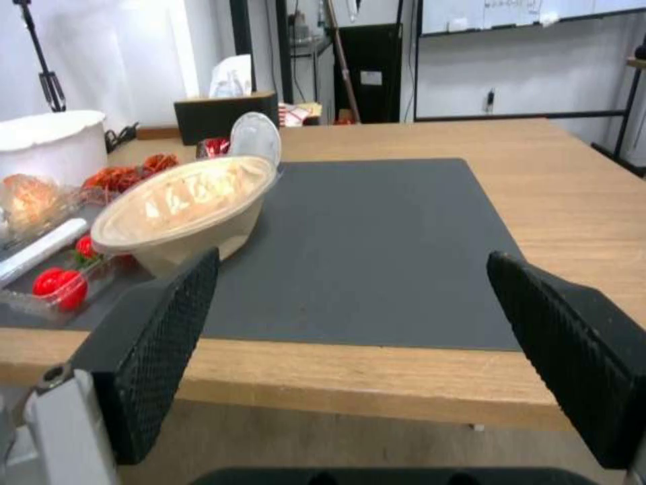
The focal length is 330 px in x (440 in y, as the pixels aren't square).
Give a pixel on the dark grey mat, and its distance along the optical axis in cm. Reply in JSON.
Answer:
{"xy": [377, 242], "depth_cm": 38.1}

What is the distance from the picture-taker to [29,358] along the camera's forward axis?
11.44 inches

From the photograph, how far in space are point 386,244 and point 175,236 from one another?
0.730 feet

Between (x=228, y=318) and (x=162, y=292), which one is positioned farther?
(x=228, y=318)

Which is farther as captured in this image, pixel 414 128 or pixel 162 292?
pixel 414 128

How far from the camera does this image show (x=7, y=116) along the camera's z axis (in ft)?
3.031

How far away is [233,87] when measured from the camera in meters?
0.758

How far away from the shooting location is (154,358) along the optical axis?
7.5cm

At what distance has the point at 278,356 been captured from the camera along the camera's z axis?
267 millimetres

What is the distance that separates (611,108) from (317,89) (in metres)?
2.464

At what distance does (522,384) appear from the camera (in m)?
0.227

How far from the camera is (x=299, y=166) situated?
1.961ft

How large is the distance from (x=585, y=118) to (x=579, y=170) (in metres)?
2.785

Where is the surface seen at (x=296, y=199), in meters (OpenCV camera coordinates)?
(-0.041, -0.052, 0.491)

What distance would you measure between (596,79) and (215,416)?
10.519ft

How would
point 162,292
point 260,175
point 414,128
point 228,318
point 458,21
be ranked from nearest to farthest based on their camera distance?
point 162,292 → point 228,318 → point 260,175 → point 414,128 → point 458,21

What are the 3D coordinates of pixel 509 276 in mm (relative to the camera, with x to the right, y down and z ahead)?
(61, 7, 106)

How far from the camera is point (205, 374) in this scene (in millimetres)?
259
